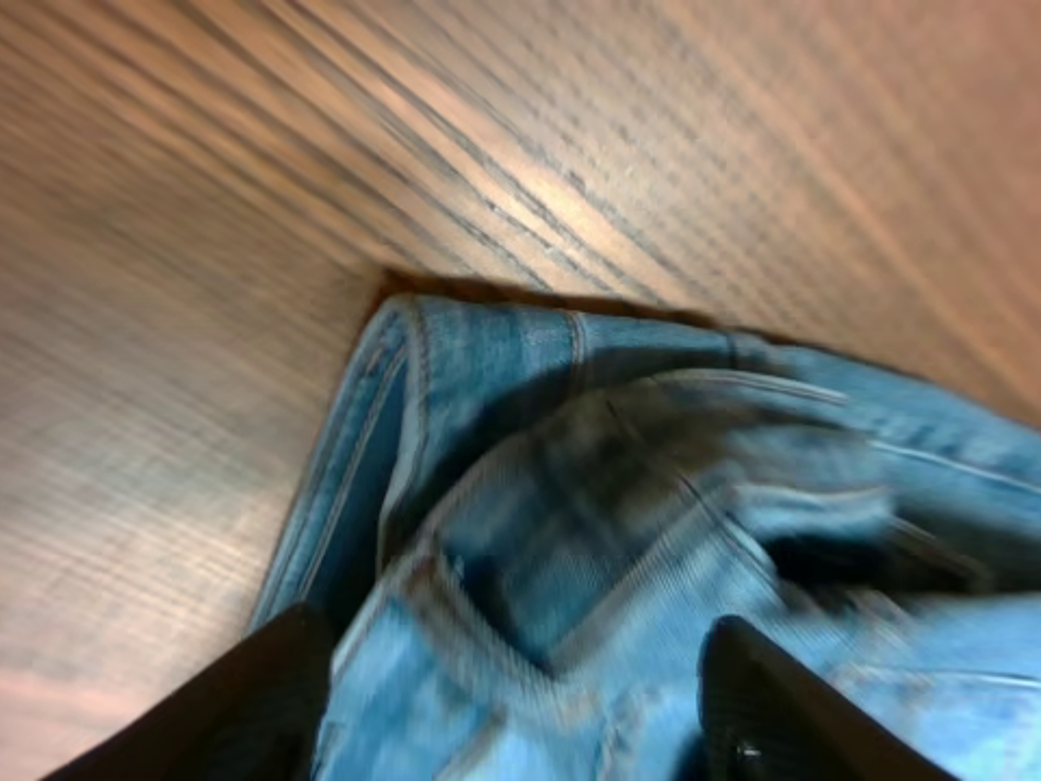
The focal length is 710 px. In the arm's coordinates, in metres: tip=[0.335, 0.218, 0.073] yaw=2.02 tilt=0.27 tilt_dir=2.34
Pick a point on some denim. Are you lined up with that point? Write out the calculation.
Denim: pixel (597, 480)
Where the gripper would land: (439, 436)
Gap right in the image ≈ 0.034 m
Gap up in the image ≈ -0.011 m
Image right, in the arm's axes = (cos(yaw), sin(yaw)) = (cos(2.02), sin(2.02)) = (-0.434, 0.901)
Image up, in the arm's axes = (-sin(yaw), cos(yaw)) = (-0.901, -0.434)
Move = gap right * image right + gap up * image up = 0.034 * (-0.434, 0.901) + (-0.011) * (-0.901, -0.434) = (-0.005, 0.035) m
New position = tip + move = (0.335, 0.218) + (-0.005, 0.035) = (0.330, 0.253) m
Distance to move = sqrt((-0.005)^2 + 0.035^2) = 0.035 m
Lined up (within 0.02 m)? 0.035 >= 0.02, so no
